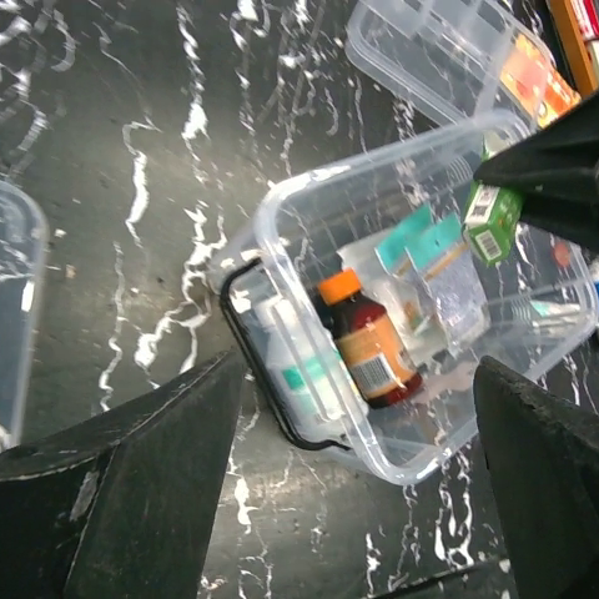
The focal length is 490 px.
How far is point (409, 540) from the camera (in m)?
0.378
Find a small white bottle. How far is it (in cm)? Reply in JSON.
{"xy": [305, 412], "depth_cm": 32.4}
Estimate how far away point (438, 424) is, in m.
0.281
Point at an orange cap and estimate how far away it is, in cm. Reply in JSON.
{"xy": [341, 286], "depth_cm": 33.9}
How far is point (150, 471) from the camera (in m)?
0.086
